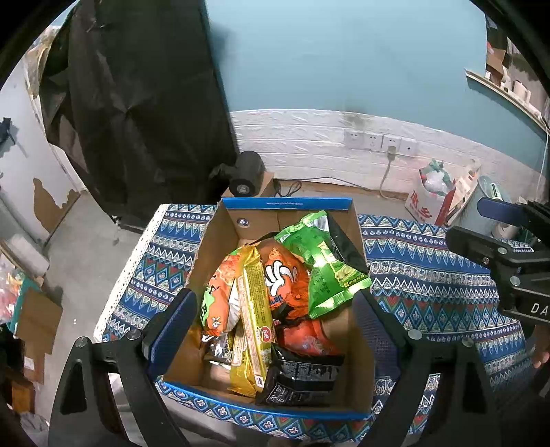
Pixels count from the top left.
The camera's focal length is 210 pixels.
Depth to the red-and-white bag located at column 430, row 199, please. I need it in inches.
Approximately 26.0 inches.
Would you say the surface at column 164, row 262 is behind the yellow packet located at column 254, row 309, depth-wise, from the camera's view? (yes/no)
yes
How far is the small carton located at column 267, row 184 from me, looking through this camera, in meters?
The small carton located at column 267, row 184 sits about 0.966 meters away.
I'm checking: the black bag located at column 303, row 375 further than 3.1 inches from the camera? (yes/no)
yes
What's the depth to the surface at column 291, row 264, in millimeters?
287 millimeters.
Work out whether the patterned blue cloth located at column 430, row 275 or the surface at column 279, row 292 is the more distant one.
The patterned blue cloth located at column 430, row 275 is further.
